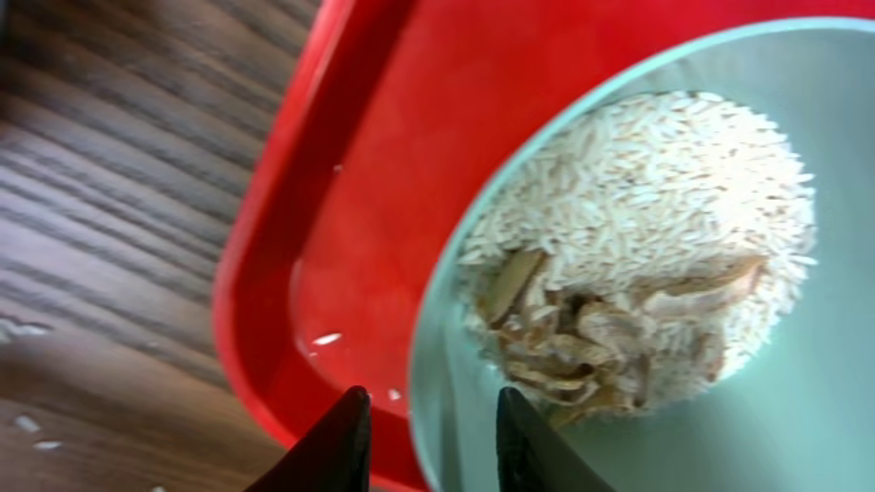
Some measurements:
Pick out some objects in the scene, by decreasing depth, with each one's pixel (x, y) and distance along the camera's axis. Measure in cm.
- white rice: [25, 422], 12.9 cm
- dried brown food piece: [604, 398], 12.7 cm
- dried brown food piece: [640, 368], 12.6 cm
- dried brown food piece: [568, 399], 12.6 cm
- dried brown food piece: [557, 366], 12.2 cm
- dried brown food piece: [521, 372], 12.2 cm
- dried brown food piece: [568, 347], 11.8 cm
- dried brown food piece: [531, 340], 11.7 cm
- dried brown food piece: [603, 324], 11.5 cm
- red tray: [393, 116], 10.9 cm
- dried brown food piece: [520, 268], 10.9 cm
- white rice: [621, 194], 10.7 cm

